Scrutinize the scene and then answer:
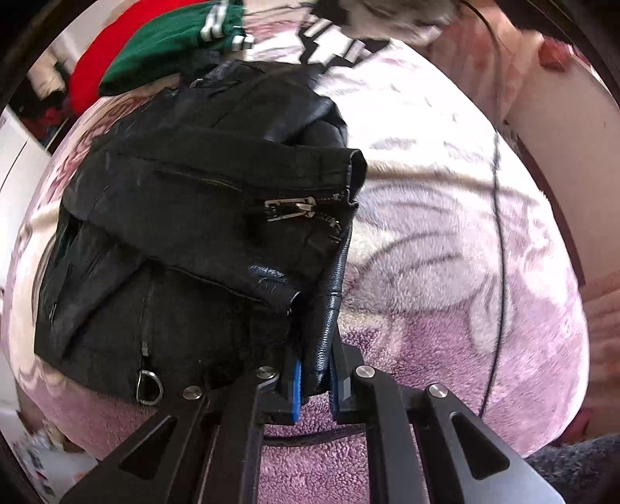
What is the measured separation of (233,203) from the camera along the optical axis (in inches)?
5.31

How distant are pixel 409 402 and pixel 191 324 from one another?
4.67 inches

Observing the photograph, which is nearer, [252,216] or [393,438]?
[393,438]

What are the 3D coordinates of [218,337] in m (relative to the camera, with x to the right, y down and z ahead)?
(-0.054, 0.041, 0.121)

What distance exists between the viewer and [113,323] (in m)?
0.122

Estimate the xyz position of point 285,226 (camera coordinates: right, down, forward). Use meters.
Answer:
(-0.016, -0.019, 0.124)

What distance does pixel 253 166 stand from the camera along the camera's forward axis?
0.133 metres

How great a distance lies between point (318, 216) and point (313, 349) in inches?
2.55

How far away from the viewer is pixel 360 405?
6.8 cm

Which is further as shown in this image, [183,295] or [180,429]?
[183,295]

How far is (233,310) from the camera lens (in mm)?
126

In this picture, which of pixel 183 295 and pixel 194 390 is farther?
pixel 183 295

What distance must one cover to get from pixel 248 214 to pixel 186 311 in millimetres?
68

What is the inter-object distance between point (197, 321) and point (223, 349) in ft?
0.073

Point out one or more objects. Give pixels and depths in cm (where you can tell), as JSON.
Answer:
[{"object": "blanket", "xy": [445, 271]}, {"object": "jacket", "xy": [202, 216], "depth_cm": 13.5}]

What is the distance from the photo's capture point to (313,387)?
86 mm

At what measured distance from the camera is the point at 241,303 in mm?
127

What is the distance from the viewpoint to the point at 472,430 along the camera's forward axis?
0.154ft
